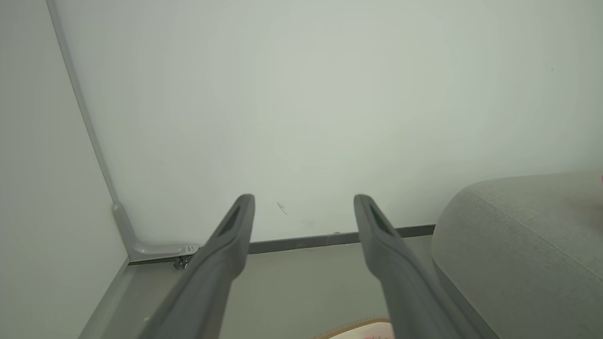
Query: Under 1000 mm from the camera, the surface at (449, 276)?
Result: Yep
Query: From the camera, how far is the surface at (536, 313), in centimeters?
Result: 40.4 cm
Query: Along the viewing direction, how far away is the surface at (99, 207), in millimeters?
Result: 670 mm
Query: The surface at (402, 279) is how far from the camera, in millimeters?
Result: 62 mm
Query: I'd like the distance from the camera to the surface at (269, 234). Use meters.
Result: 0.888 m
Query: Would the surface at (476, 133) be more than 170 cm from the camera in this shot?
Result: Nope
